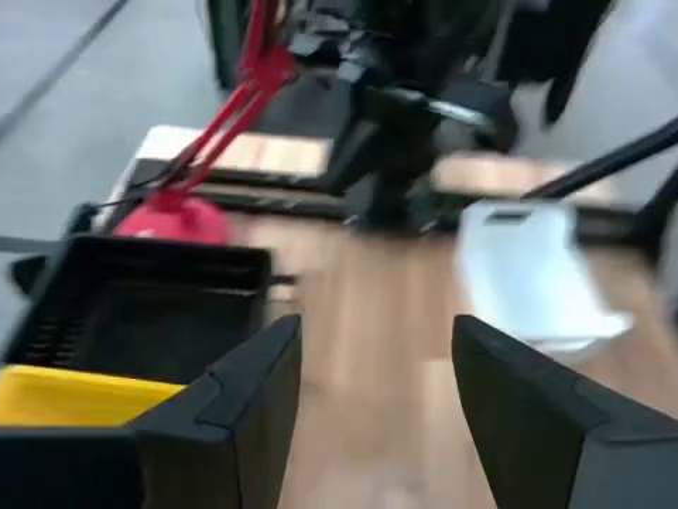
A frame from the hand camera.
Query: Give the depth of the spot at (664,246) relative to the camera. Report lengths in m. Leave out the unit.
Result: 0.633
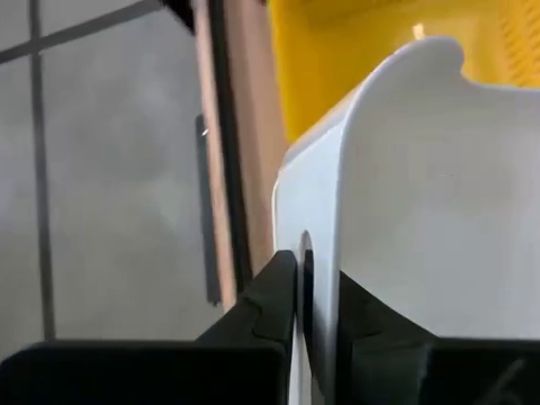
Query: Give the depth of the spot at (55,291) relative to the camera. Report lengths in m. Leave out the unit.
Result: 1.613
